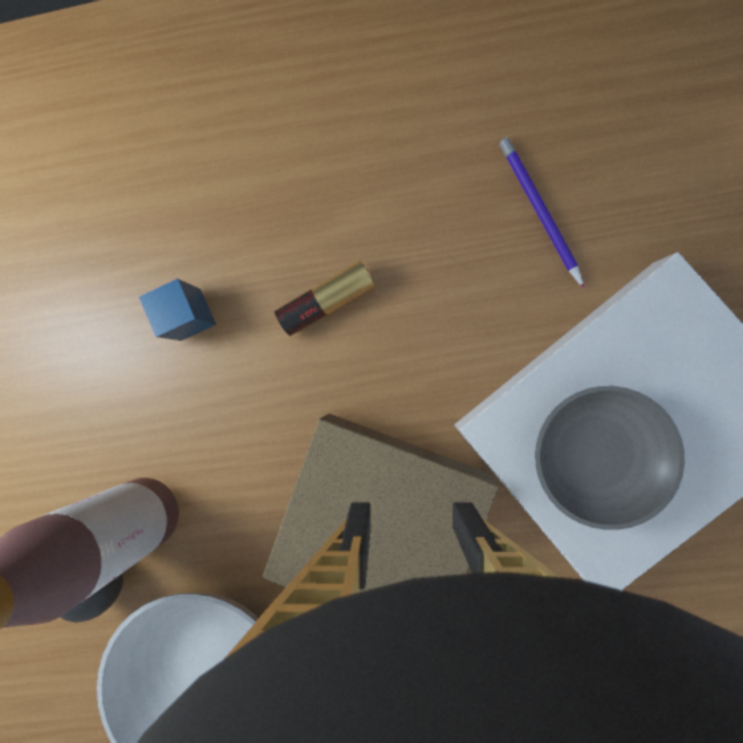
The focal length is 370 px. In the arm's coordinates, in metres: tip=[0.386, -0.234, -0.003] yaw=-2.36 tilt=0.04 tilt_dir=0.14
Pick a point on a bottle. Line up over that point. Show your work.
Bottle: at (80, 549)
Going straight down, the gripper lands at: (405, 463)
Error right in the image ≈ -0.172 m
Error up in the image ≈ -0.034 m
Image right, in the arm's axes = (cos(yaw), sin(yaw)) = (cos(-2.36), sin(-2.36)) = (-0.710, -0.704)
Image up, in the arm's axes = (-sin(yaw), cos(yaw)) = (0.704, -0.710)
Move = error right × image right + error up × image up = -0.172 × (-0.710, -0.704) + (-0.034) × (0.704, -0.710) = (0.098, 0.145) m
Goal = tip + move = (0.386, -0.234) + (0.098, 0.145) = (0.484, -0.089) m
Length of the move = √(0.098² + 0.145²) = 0.175 m
Lined up already (within 0.02 m)? 0.175 ≥ 0.02, so no
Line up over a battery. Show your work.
Battery: at (324, 299)
Going straight down, the gripper lands at: (405, 463)
Error right in the image ≈ -0.052 m
Error up in the image ≈ 0.108 m
Image right, in the arm's axes = (cos(yaw), sin(yaw)) = (cos(-2.36), sin(-2.36)) = (-0.710, -0.704)
Image up, in the arm's axes = (-sin(yaw), cos(yaw)) = (0.704, -0.710)
Move = error right × image right + error up × image up = -0.052 × (-0.710, -0.704) + 0.108 × (0.704, -0.710) = (0.113, -0.040) m
Goal = tip + move = (0.386, -0.234) + (0.113, -0.040) = (0.499, -0.274) m
Length of the move = √(0.113² + (-0.040)²) = 0.120 m
Lined up already (within 0.02 m)? 0.120 ≥ 0.02, so no
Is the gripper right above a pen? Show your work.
Pen: at (540, 208)
Going straight down, the gripper lands at: (405, 463)
Error right in the image ≈ 0.098 m
Error up in the image ≈ 0.168 m
Image right, in the arm's axes = (cos(yaw), sin(yaw)) = (cos(-2.36), sin(-2.36)) = (-0.710, -0.704)
Image up, in the arm's axes = (-sin(yaw), cos(yaw)) = (0.704, -0.710)
Move = error right × image right + error up × image up = 0.098 × (-0.710, -0.704) + 0.168 × (0.704, -0.710) = (0.049, -0.188) m
Goal = tip + move = (0.386, -0.234) + (0.049, -0.188) = (0.435, -0.422) m
Length of the move = √(0.049² + (-0.188)²) = 0.194 m
Lined up (within 0.02 m)? 0.194 ≥ 0.02, so no
